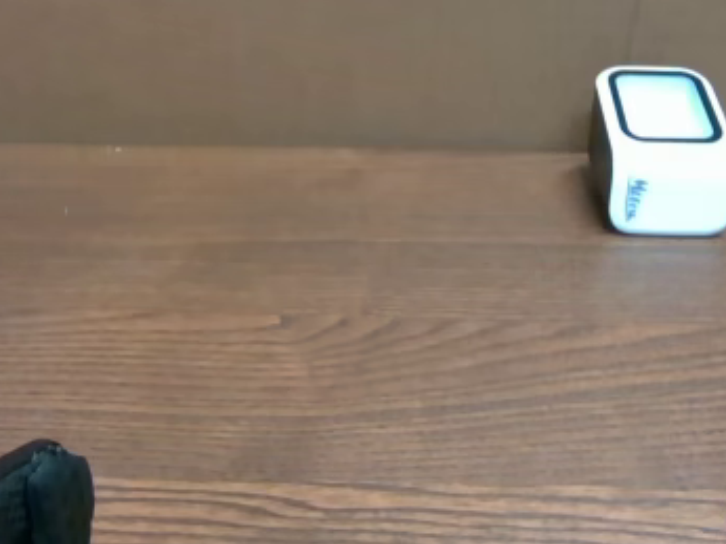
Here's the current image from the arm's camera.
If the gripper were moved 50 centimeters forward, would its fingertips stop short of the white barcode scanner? no
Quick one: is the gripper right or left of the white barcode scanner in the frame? left
